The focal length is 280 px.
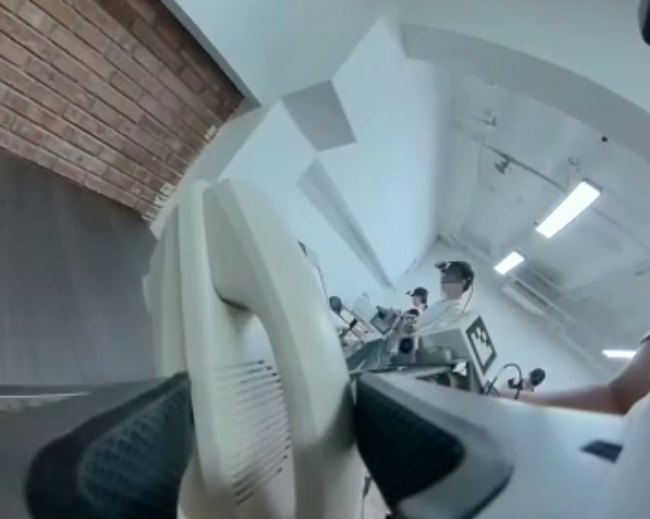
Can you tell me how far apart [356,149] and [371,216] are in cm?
87.8

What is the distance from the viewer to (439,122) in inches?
101.20

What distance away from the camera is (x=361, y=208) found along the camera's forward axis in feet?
7.29

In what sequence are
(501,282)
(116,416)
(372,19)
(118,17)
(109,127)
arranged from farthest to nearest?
(501,282), (372,19), (109,127), (118,17), (116,416)

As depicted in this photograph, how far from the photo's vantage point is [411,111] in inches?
77.88

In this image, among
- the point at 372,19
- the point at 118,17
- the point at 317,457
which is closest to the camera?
the point at 317,457

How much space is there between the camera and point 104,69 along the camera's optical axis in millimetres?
570

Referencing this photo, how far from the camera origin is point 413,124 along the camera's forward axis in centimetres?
211.5

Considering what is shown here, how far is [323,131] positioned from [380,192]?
1241 millimetres

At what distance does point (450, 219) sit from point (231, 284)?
5562mm

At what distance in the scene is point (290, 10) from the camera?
80.8 centimetres

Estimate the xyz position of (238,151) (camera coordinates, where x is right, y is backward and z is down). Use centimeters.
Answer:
(-32.3, -97.6, -41.5)

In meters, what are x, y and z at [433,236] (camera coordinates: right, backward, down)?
(2.210, -5.600, -0.444)

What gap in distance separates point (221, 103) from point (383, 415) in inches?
47.78

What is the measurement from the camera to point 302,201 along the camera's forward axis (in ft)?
6.00

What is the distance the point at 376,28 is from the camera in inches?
36.30

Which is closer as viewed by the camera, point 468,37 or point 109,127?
point 109,127

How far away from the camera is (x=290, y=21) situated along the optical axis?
0.84m

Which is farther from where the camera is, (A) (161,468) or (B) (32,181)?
(B) (32,181)

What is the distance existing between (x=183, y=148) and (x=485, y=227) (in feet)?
15.91

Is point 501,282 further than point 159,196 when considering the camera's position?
Yes

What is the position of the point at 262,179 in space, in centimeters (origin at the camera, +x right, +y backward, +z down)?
(-26.8, -115.8, -35.2)

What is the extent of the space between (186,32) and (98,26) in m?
0.31
